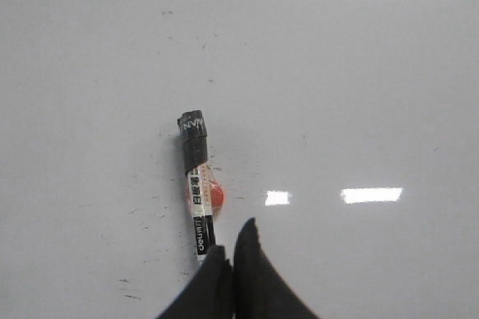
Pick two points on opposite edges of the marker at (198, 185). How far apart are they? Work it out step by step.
Real size ≈ 1.6 cm
Edge pixels: (188, 187), (209, 184)
Size in pixels = √((209 − 188)² + (187 − 184)²) = 21 px
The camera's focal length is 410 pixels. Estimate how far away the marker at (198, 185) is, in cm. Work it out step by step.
Depth = focal length × real size / size in pixels = 410 × 1.6 / 21 = 31.2 cm
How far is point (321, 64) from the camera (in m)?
0.339
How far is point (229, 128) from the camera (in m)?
0.335
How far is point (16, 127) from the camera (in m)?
0.336
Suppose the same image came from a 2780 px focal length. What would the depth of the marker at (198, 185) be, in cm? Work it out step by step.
Depth = focal length × real size / size in pixels = 2780 × 1.6 / 21 = 211.8 cm
